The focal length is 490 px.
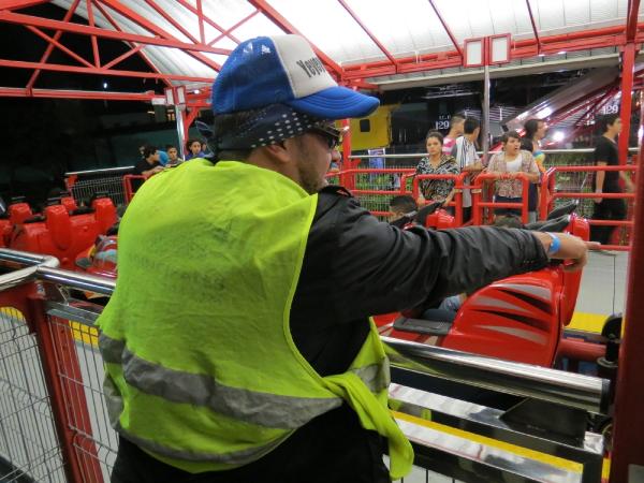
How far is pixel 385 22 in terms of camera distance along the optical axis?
409 inches

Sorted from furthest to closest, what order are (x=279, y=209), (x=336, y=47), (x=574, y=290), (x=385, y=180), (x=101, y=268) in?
1. (x=336, y=47)
2. (x=385, y=180)
3. (x=101, y=268)
4. (x=574, y=290)
5. (x=279, y=209)

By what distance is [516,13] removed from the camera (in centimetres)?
921

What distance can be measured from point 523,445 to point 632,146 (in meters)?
9.10

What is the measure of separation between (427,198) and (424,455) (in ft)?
16.3

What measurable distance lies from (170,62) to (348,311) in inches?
590

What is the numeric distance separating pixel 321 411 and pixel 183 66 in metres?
15.0

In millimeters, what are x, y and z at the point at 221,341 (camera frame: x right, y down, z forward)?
(-170, 170, 828)

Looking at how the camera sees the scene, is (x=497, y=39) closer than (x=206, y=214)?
No

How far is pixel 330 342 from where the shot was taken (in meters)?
0.89

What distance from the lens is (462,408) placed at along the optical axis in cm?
113

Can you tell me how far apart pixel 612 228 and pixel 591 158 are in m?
1.57

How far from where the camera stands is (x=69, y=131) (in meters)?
16.0

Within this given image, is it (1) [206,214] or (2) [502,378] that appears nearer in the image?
(1) [206,214]

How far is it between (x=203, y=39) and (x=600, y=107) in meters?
10.3

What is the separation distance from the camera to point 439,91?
49.0ft

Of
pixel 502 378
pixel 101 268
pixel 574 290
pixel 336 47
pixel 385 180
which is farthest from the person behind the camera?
pixel 336 47

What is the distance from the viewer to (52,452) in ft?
6.77

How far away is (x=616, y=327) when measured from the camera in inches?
99.9

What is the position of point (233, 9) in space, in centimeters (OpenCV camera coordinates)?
(-205, -538, 1132)

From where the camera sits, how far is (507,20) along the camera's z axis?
30.8 ft

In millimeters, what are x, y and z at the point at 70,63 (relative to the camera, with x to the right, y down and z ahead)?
(-8151, -5753, 15836)

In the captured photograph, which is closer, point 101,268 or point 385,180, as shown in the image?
point 101,268
